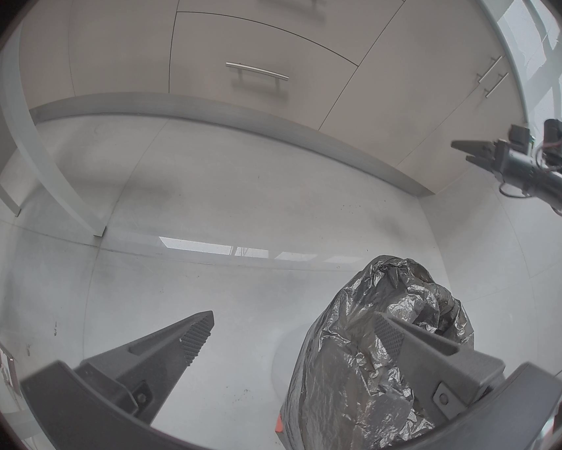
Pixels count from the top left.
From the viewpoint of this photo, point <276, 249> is 371 mm away.
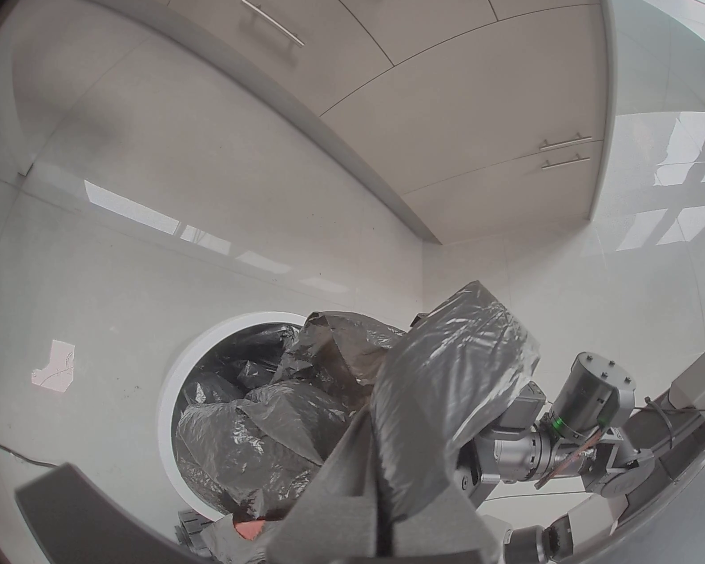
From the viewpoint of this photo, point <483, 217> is 800 mm away.
